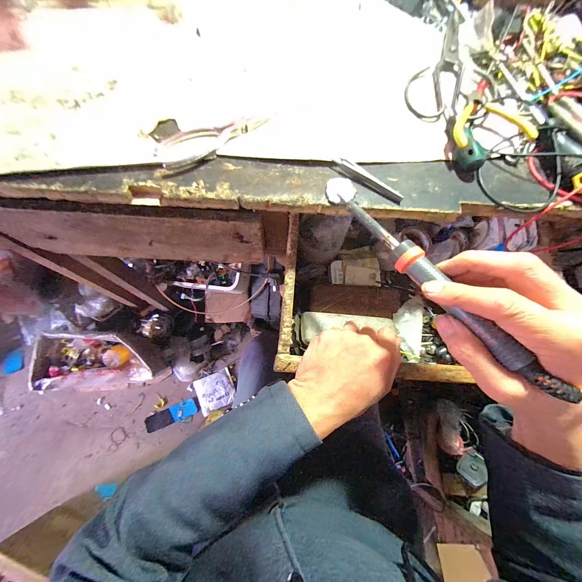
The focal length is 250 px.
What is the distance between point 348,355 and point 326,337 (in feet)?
0.103

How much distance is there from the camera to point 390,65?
1.113 ft

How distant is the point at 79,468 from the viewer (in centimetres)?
80.1

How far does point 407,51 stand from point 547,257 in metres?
0.358

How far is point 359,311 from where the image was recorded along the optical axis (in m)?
0.399

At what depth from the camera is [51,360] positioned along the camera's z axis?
84.3 centimetres

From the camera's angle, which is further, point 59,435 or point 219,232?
point 59,435

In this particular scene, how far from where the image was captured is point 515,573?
24.6cm

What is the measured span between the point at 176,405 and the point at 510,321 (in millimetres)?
1025

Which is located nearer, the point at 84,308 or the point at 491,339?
the point at 491,339

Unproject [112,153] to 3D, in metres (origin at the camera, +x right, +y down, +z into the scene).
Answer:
(-0.195, -0.150, 0.269)

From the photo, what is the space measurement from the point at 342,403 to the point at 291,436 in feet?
0.196

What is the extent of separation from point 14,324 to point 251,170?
1148 millimetres

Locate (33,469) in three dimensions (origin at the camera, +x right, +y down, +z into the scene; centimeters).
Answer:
(-83.7, 58.1, 80.0)

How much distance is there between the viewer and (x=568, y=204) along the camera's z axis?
0.287 m

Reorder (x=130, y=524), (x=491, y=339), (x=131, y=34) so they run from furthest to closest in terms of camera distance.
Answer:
(x=131, y=34) > (x=130, y=524) > (x=491, y=339)

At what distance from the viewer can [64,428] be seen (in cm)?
85.8

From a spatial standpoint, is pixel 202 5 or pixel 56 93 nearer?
pixel 56 93

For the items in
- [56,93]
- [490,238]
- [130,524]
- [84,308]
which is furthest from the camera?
[84,308]

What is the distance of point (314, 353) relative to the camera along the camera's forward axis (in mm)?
273

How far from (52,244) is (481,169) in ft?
2.171

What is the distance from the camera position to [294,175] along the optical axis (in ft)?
0.909

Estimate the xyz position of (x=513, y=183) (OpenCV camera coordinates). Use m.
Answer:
(0.267, -0.128, 0.295)
